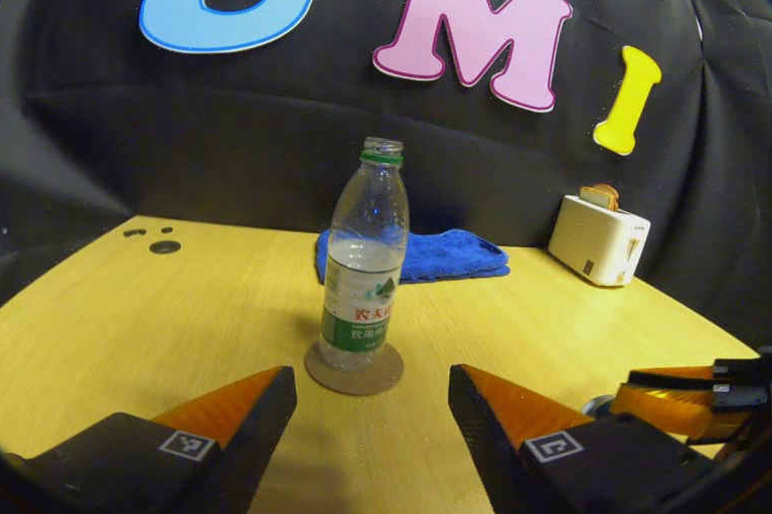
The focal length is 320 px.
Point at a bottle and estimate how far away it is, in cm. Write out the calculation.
Pixel: (371, 211)
Opposite edges: (327, 247), (401, 261)
Apparent span = √((401 − 327)² + (261 − 247)²) = 75 px
Physical span ≈ 5.4 cm
Distance = focal length × physical span / apparent span = 320 × 5.4 / 75 = 23.0 cm
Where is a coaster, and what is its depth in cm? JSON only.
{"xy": [362, 382], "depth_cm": 24.8}
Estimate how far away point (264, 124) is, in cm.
51.1
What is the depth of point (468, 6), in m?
0.429
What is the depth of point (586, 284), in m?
0.511
